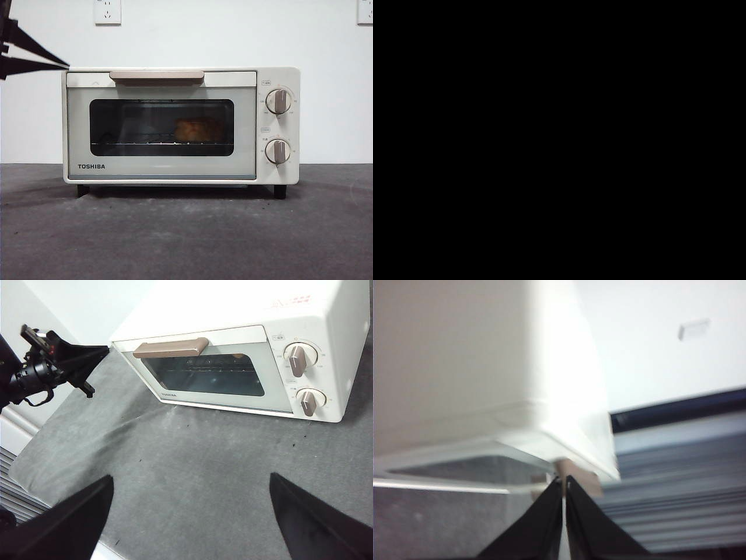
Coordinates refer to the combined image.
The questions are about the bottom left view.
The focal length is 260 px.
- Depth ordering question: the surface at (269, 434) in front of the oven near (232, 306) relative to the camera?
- nope
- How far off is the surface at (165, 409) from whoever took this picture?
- 60.6 centimetres
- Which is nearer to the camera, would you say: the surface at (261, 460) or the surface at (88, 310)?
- the surface at (261, 460)
